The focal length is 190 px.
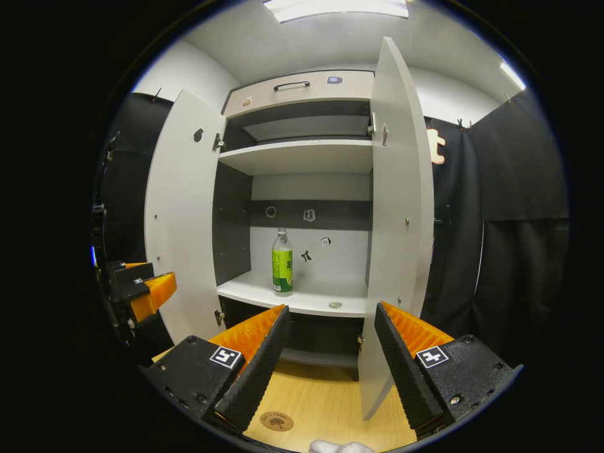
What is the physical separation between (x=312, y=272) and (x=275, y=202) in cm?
37.6

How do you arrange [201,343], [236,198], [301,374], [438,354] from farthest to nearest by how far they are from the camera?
1. [236,198]
2. [301,374]
3. [201,343]
4. [438,354]

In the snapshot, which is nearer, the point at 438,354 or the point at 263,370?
the point at 438,354

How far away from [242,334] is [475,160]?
1394 millimetres

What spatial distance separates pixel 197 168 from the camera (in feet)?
1.497

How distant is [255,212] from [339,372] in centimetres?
79.7

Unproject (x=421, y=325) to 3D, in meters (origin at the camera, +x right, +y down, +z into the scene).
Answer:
(0.074, 0.071, 0.086)

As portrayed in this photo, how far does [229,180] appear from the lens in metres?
0.635

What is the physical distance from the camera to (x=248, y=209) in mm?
802

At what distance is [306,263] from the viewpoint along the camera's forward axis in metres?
0.800

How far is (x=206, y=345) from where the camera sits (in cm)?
6.9

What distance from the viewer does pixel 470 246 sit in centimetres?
75.2

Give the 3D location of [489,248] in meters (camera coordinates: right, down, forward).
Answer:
(1.058, 0.110, 0.657)

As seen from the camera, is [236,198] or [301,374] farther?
[236,198]

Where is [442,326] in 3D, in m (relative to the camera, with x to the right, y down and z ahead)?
(0.863, 0.704, 0.770)

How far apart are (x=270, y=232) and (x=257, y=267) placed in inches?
7.51

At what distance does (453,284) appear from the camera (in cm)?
77.6

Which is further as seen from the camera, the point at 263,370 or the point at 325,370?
the point at 325,370

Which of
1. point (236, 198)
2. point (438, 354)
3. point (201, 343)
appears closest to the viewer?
point (438, 354)

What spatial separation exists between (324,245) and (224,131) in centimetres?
65.8

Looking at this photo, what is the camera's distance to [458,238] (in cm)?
78.1

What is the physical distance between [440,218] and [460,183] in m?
0.301

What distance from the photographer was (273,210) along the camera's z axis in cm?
82.4
